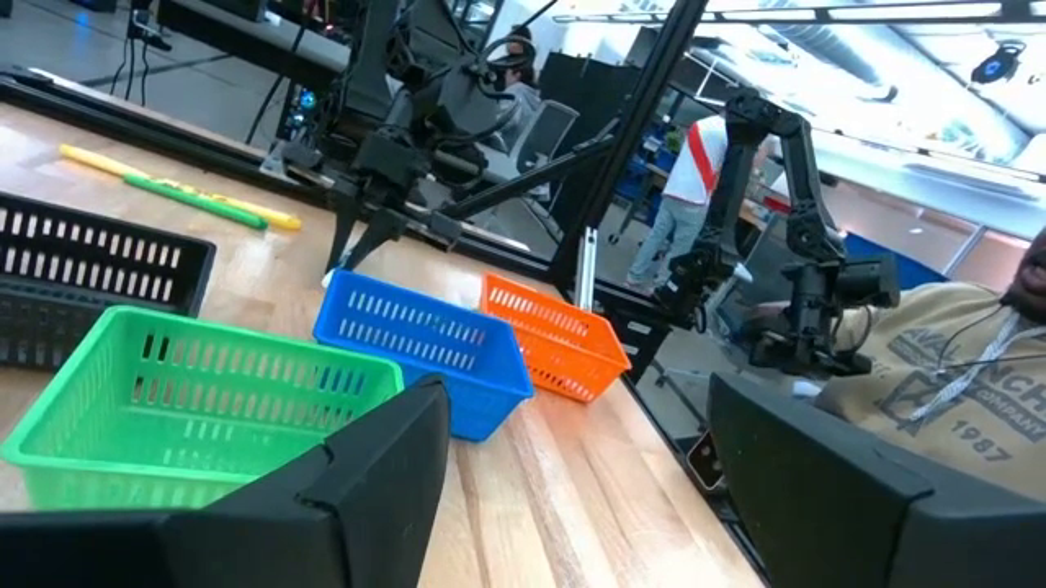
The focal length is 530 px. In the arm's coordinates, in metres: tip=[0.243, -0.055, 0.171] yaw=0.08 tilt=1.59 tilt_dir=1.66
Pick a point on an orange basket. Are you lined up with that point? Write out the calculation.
Orange basket: pixel (576, 358)
Spot straight below the gripper: below the image
Gap right in the image ≈ 0.094 m
Gap up in the image ≈ 0.347 m
Image right, in the arm's axes = (cos(yaw), sin(yaw)) = (cos(0.08), sin(0.08)) = (0.997, 0.080)
Image up, in the arm's axes = (-sin(yaw), cos(yaw)) = (-0.080, 0.997)
Move = gap right × image right + gap up × image up = 0.094 × (0.997, 0.080) + 0.347 × (-0.080, 0.997) = (0.066, 0.353) m
Goal = tip + move = (0.243, -0.055) + (0.066, 0.353) = (0.309, 0.298) m
Distance to move = √(0.066² + 0.353²) = 0.359 m
Lined up (within 0.02 m)? 0.359 ≥ 0.02, so no
